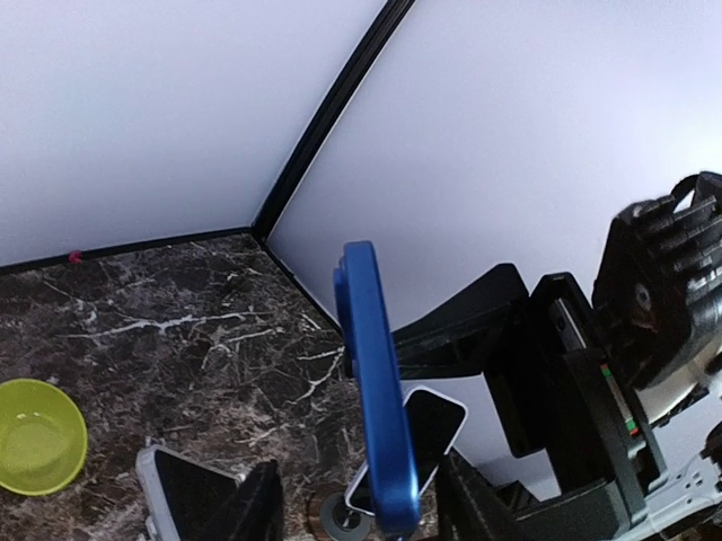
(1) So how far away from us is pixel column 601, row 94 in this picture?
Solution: 0.446 metres
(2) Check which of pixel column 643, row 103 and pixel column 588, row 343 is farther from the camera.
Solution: Pixel column 643, row 103
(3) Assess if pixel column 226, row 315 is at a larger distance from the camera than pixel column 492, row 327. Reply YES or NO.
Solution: YES
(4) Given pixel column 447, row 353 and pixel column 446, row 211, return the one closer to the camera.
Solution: Pixel column 447, row 353
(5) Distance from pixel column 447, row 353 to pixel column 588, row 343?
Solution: 0.064 metres
